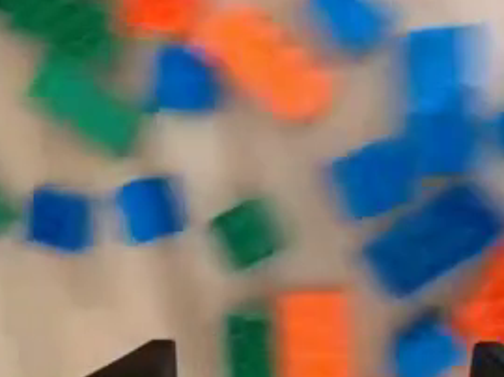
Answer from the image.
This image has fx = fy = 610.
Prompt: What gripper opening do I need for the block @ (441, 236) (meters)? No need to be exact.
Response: ~0.03 m

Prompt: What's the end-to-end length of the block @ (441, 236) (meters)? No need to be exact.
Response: ~0.06 m

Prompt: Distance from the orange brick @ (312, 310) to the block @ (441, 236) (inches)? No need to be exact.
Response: ~3 in

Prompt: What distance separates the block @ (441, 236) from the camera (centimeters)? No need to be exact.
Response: ~28 cm

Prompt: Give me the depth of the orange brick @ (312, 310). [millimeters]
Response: ~310 mm

